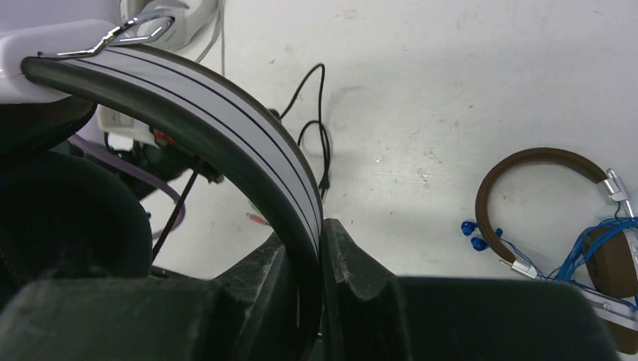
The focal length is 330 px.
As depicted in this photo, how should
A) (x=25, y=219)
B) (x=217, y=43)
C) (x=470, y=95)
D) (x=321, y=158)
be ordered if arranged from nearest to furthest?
(x=25, y=219) < (x=470, y=95) < (x=321, y=158) < (x=217, y=43)

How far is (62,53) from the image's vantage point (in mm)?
86

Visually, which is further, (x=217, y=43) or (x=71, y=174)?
(x=217, y=43)

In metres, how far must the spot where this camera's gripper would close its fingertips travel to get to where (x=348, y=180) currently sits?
0.37

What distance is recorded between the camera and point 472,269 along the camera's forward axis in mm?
432

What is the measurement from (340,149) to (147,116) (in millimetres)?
455

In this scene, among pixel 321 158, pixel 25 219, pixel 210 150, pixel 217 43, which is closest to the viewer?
pixel 210 150

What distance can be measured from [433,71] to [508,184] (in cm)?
19.1

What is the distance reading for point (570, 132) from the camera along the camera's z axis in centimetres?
40.1

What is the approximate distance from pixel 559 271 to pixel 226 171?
1.425ft

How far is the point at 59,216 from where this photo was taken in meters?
0.15

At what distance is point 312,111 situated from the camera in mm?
554

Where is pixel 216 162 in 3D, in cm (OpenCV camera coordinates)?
(-2.6, -0.5, 8.5)

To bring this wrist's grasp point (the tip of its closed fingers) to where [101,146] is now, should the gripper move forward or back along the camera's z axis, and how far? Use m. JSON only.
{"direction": "forward", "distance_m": 0.183}

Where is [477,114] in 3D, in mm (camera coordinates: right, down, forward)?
(221, -90, 447)

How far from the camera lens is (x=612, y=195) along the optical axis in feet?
1.13

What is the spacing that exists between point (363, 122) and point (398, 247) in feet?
0.65

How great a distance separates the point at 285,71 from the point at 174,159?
12.18 inches

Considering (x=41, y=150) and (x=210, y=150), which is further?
(x=41, y=150)

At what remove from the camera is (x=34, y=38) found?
8.4 cm

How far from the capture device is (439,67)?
18.64 inches

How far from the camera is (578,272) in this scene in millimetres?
359

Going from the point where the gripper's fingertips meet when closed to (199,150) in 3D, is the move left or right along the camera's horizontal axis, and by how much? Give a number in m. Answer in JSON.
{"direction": "left", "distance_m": 0.027}

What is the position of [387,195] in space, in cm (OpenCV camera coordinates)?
(10.5, 2.4, 48.9)

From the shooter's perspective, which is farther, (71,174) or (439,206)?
(439,206)

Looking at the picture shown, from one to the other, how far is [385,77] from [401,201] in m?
0.19

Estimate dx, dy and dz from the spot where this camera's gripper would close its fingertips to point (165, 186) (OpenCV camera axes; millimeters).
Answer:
(-172, -11, 227)
